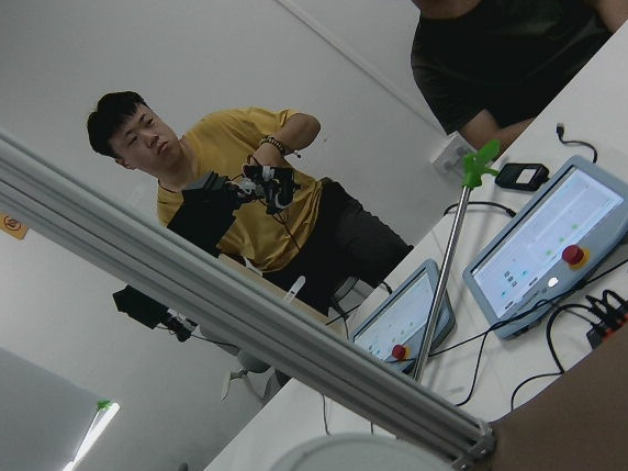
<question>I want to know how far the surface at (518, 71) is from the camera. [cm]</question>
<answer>129.9</answer>
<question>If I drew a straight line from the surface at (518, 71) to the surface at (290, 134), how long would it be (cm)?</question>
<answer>66.7</answer>
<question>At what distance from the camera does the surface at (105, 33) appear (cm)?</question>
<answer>223.4</answer>
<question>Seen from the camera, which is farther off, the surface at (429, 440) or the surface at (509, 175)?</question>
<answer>surface at (509, 175)</answer>
